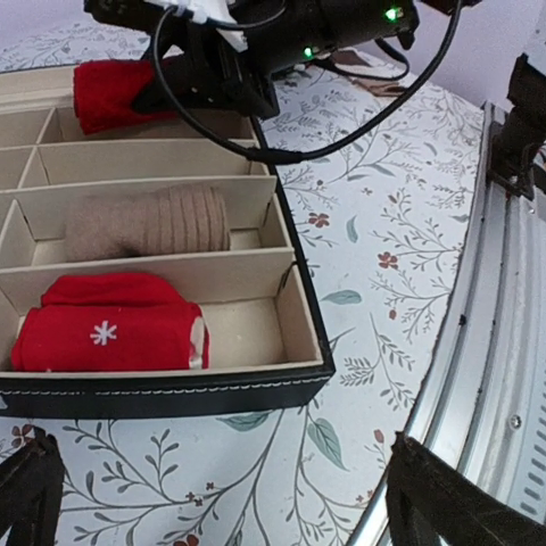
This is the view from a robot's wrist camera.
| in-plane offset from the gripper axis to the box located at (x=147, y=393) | left 1.3 in; down 1.1 in |
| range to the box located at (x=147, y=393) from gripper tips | 2.8 in |
